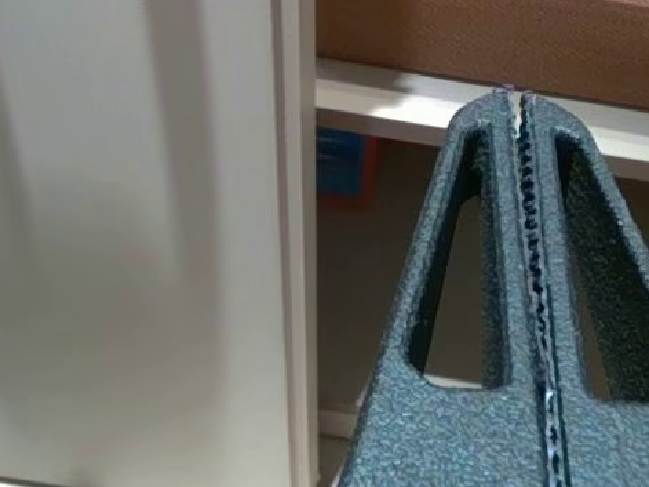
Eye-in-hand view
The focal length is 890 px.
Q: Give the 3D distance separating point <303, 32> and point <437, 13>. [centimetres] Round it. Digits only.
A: 15
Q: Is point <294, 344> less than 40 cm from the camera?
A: No.
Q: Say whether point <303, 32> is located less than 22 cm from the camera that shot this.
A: No.
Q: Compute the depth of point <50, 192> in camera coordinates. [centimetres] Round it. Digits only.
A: 60
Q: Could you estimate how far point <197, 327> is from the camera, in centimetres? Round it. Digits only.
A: 67
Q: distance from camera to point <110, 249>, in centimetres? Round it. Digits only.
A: 63
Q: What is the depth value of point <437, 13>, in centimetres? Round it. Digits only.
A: 62
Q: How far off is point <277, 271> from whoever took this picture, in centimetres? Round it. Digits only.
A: 61
